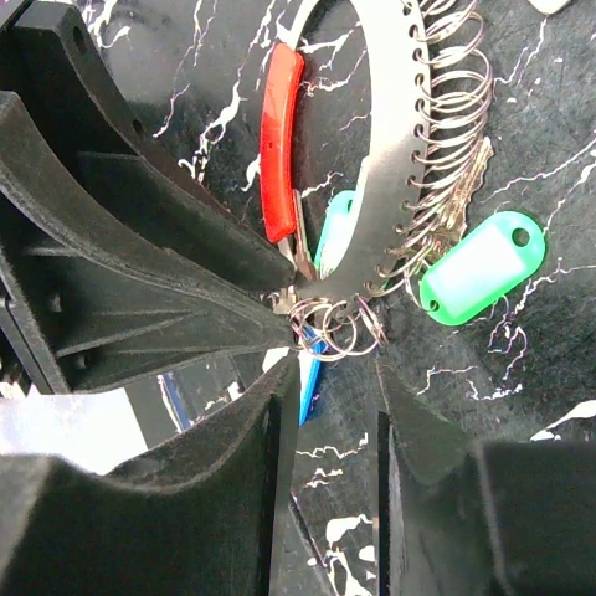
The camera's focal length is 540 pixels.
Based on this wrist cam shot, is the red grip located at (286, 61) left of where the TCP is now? yes
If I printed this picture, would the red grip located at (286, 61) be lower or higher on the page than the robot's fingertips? higher
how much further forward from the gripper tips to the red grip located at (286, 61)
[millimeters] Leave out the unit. 130
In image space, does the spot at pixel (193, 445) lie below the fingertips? yes
